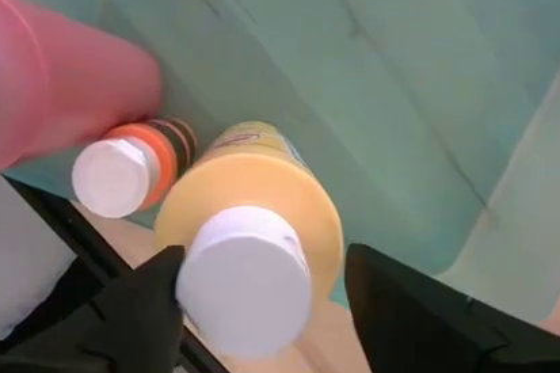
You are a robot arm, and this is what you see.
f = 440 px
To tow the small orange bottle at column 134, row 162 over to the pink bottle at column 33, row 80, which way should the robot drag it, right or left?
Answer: left
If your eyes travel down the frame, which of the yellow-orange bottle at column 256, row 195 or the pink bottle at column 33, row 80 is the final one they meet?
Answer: the yellow-orange bottle
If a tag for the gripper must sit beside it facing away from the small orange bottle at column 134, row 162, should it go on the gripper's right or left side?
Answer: right
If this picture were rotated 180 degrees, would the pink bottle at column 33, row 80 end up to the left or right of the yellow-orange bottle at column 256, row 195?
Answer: right
